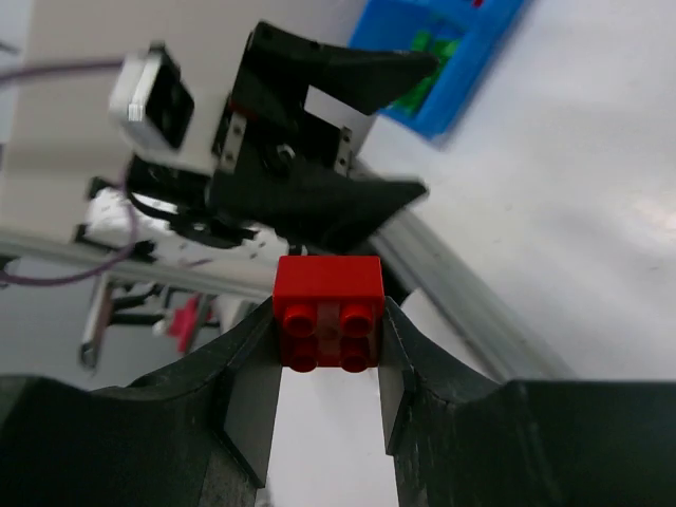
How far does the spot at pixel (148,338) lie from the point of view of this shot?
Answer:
106 inches
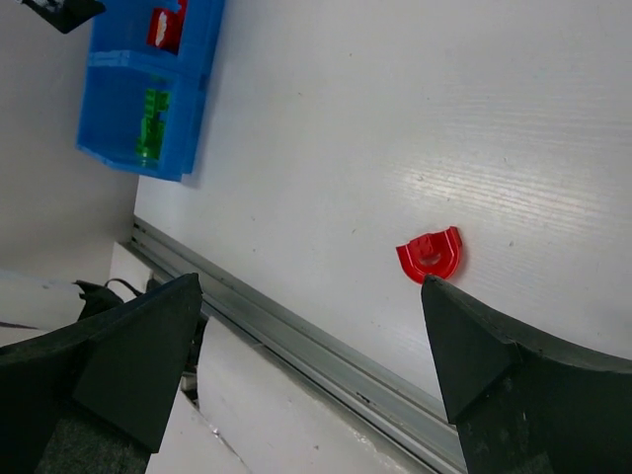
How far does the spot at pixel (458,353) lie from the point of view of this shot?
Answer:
4 inches
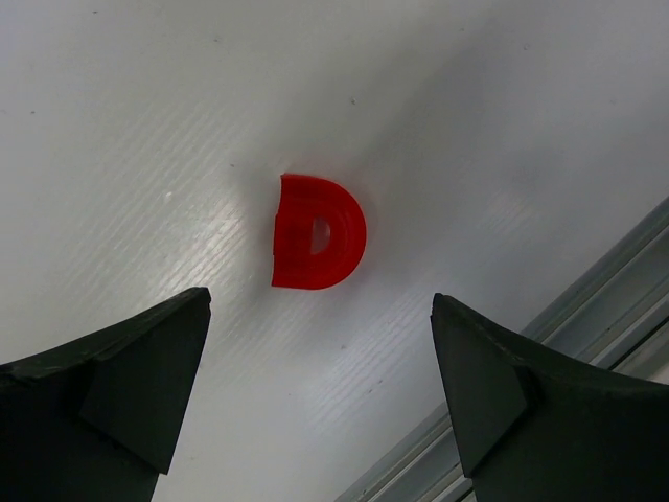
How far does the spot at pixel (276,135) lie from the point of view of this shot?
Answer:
7 inches
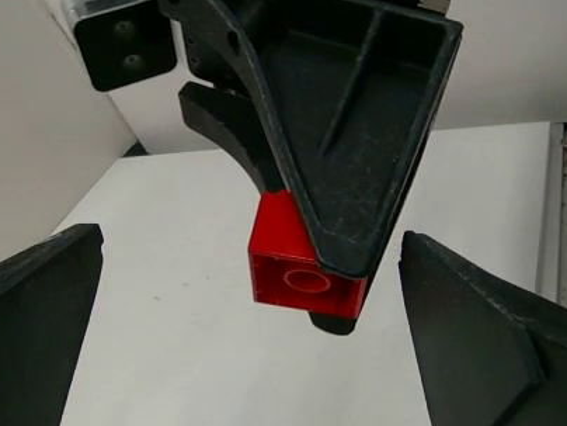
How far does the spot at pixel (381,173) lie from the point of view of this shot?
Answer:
6 inches
